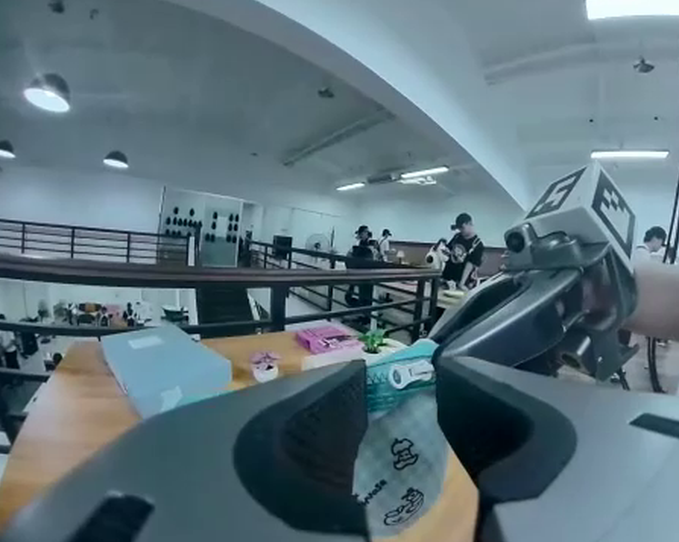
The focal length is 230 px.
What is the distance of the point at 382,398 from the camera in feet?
0.356

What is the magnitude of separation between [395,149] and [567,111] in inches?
130.33

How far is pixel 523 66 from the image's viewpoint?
55.08 inches

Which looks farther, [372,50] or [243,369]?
[372,50]

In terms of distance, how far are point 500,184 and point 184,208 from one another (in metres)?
7.458

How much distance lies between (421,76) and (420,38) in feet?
1.257

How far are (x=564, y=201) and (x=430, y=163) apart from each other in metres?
5.382

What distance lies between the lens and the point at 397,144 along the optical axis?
13.578ft

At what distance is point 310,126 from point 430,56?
319.5 cm

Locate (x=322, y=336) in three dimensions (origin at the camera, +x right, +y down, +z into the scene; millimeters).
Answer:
(-65, 241, 857)

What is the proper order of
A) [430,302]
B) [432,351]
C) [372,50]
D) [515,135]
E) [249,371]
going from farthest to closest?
1. [515,135]
2. [430,302]
3. [372,50]
4. [249,371]
5. [432,351]

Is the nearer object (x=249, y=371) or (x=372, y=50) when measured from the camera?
(x=249, y=371)

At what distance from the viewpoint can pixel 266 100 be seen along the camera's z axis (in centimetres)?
324.1

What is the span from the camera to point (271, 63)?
91.61 inches

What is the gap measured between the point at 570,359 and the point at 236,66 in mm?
3949

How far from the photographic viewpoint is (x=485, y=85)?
6.080 feet

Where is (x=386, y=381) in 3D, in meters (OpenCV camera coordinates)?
(0.021, 0.056, 0.108)

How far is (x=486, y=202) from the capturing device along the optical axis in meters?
4.311

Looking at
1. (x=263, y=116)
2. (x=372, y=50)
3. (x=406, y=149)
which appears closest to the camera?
(x=372, y=50)

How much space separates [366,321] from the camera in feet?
9.011

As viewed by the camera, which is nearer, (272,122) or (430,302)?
(430,302)

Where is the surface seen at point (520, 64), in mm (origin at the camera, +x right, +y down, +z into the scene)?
(1842, -2289, 1408)

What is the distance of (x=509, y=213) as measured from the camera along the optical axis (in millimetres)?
3972
